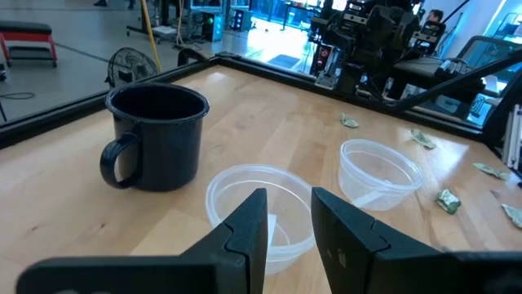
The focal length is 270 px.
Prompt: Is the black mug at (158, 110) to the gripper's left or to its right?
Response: For the black mug at (158, 110), it's left.

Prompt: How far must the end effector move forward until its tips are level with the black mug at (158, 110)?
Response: Roughly 9 inches ahead of the tips.

